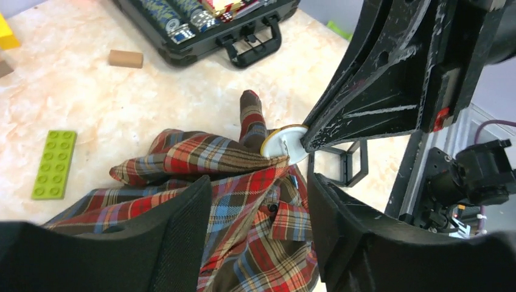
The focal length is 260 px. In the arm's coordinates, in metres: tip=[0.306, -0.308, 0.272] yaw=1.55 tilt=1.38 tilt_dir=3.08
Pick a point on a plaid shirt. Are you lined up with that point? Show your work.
Plaid shirt: pixel (258, 257)
Going straight down, the gripper lands at: (245, 205)
Error right in the picture ≈ 0.047 m
Error up in the picture ≈ -0.017 m
Picture right, in the arm's axes = (cos(yaw), sin(yaw)) = (cos(1.55), sin(1.55)) = (0.021, 1.000)
Picture up, in the arm's axes = (-sin(yaw), cos(yaw)) = (-1.000, 0.021)
Move = error right · picture right + error up · picture up = 0.047 · (0.021, 1.000) + (-0.017) · (-1.000, 0.021) = (0.018, 0.047) m
Goal = tip + move = (0.306, -0.308) + (0.018, 0.047) = (0.324, -0.261) m
Length of the move = √(0.018² + 0.047²) = 0.050 m
Lined up (within 0.02 m)? 0.050 ≥ 0.02, so no
